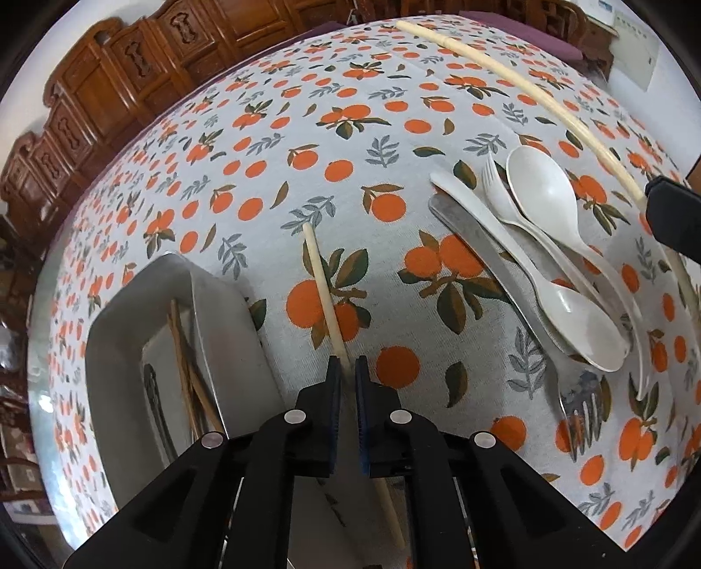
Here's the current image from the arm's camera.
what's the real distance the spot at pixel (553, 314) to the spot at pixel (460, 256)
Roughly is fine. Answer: About 6 cm.
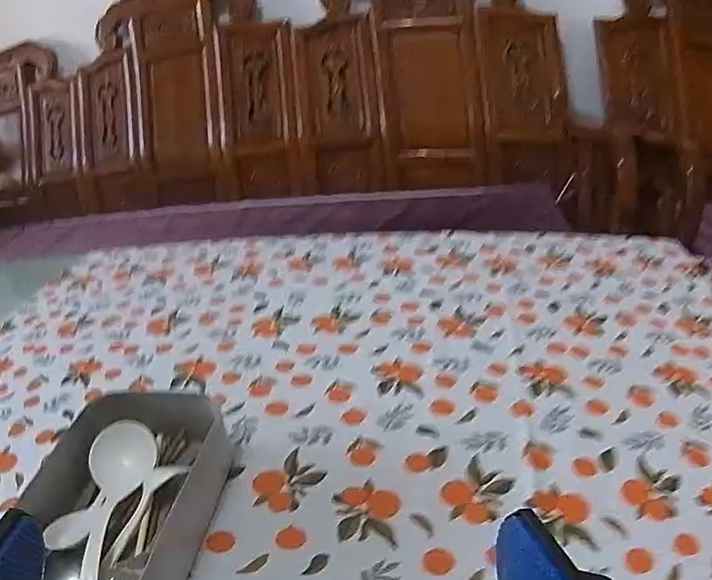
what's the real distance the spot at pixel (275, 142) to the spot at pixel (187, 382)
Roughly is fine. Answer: About 108 cm.
